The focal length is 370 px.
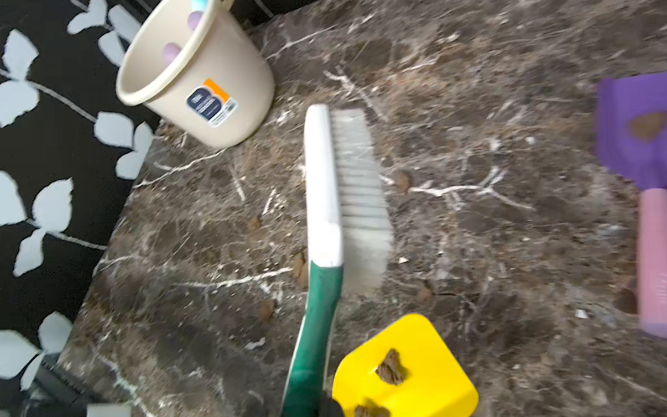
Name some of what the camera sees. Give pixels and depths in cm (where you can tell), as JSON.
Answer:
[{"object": "white brush", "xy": [342, 196]}, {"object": "purple trowel", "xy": [655, 134], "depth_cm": 32.9}]

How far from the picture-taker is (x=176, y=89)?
488 mm

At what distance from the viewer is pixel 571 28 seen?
1.368ft

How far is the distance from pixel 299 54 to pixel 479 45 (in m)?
0.300

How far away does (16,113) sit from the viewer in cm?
63.2

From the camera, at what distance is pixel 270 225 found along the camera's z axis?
51.6cm

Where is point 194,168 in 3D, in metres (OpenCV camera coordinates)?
(-0.263, -0.068, 0.667)

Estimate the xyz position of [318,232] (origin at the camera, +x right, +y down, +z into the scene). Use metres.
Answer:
(-0.006, 0.008, 0.125)

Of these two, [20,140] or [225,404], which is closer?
[225,404]

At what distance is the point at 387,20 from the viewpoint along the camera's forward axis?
56.3 cm

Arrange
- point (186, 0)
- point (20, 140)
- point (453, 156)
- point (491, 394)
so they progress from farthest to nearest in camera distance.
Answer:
point (20, 140) → point (186, 0) → point (453, 156) → point (491, 394)

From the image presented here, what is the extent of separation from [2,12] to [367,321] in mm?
817

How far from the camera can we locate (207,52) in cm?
48.2

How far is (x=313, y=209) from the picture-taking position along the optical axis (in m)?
0.132

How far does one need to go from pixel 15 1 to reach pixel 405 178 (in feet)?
2.575

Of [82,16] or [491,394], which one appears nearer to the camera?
[491,394]

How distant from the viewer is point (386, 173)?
455 mm

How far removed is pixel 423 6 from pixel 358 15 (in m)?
0.111
